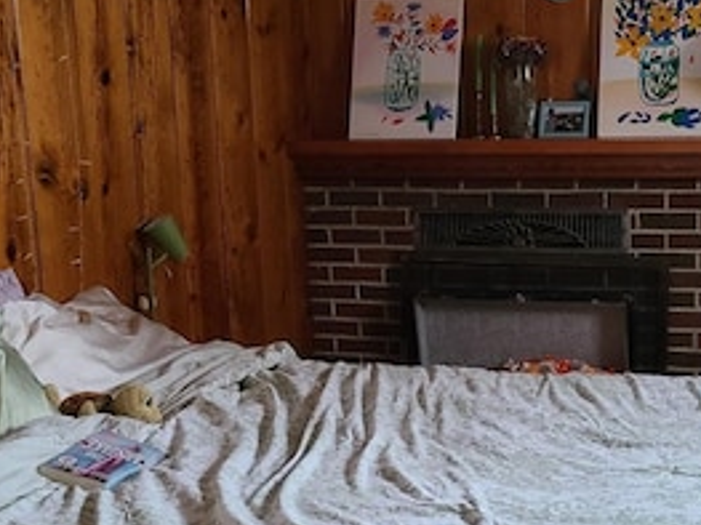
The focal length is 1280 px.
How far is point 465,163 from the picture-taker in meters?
4.27

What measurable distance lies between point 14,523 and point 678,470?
118 cm

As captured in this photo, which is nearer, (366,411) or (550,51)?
(366,411)

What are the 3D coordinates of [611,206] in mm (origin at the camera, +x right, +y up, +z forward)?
(851, 183, 4121)

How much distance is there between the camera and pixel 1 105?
3.25 meters

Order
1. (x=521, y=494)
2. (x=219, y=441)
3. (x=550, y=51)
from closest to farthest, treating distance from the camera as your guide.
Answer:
(x=521, y=494) → (x=219, y=441) → (x=550, y=51)

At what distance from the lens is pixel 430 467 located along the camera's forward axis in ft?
8.03

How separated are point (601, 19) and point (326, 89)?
101 cm

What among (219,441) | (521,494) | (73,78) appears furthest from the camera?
(73,78)

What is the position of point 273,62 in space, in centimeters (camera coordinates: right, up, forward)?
(-25, 66, 436)

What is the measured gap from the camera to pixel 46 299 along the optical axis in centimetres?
319

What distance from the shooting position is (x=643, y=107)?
13.2 feet

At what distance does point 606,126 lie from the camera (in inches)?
159

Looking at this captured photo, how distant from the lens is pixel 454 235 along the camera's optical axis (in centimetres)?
435

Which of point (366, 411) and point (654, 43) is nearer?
point (366, 411)

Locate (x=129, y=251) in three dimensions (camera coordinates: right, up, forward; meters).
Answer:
(-0.61, 0.03, 3.68)

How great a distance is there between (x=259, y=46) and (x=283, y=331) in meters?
0.96

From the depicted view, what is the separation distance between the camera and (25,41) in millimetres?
3336

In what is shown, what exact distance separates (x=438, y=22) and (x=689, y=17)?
839 millimetres

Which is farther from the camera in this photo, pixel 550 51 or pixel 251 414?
pixel 550 51

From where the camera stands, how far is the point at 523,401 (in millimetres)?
2852

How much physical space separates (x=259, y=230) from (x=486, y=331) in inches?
32.4

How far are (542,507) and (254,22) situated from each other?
2.48 meters
